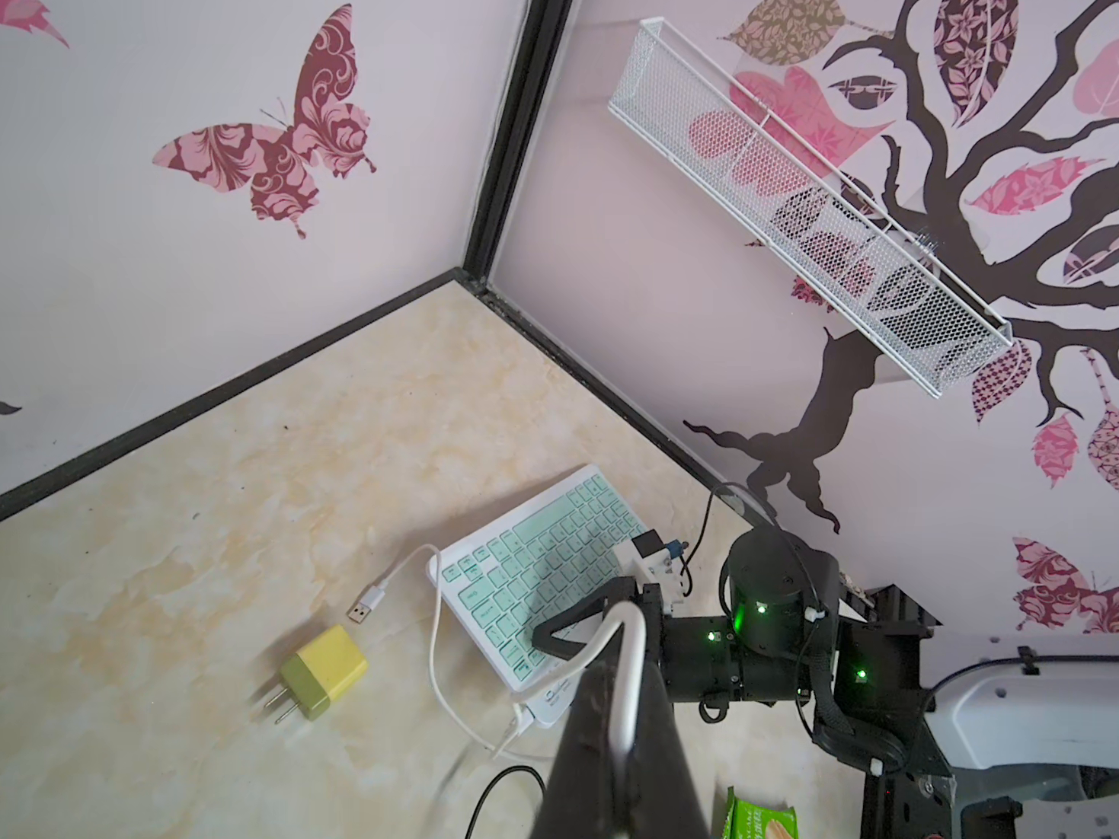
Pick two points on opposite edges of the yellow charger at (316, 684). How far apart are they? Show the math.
True size ≈ 4.1 cm
Opposite edges: (293, 656), (331, 702)
Apparent size = sqrt((331 - 293)^2 + (702 - 656)^2) = 60 px
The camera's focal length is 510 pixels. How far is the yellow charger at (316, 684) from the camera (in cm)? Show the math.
Depth = focal length * true size / apparent size = 510 * 4.1 / 60 = 34.9 cm
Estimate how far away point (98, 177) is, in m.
0.322
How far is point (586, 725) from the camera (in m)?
0.077
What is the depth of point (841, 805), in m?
0.498
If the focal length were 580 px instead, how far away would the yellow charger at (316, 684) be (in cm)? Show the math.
Depth = focal length * true size / apparent size = 580 * 4.1 / 60 = 39.6 cm
